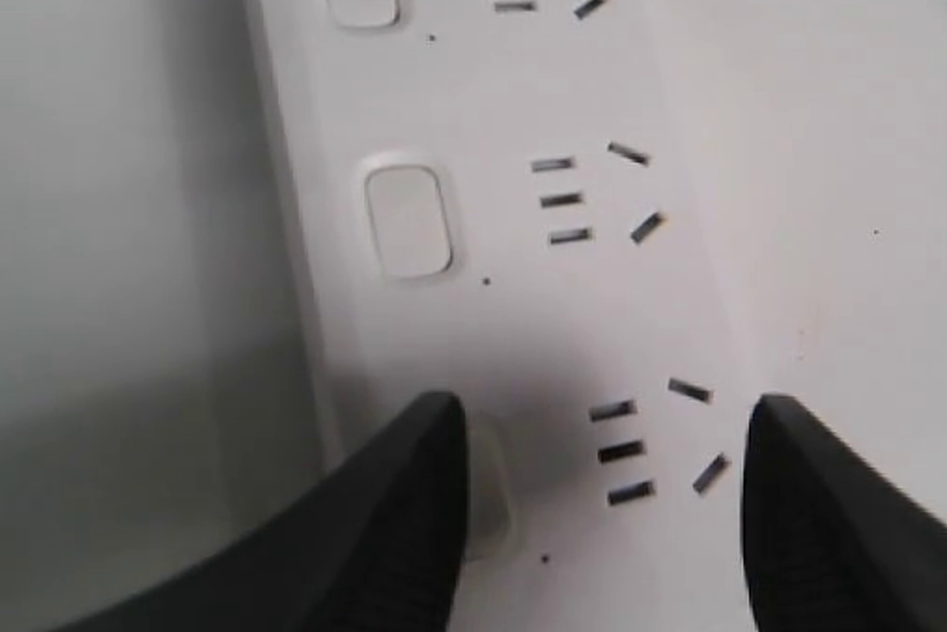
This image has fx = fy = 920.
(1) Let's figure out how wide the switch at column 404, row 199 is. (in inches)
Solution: 0.4in
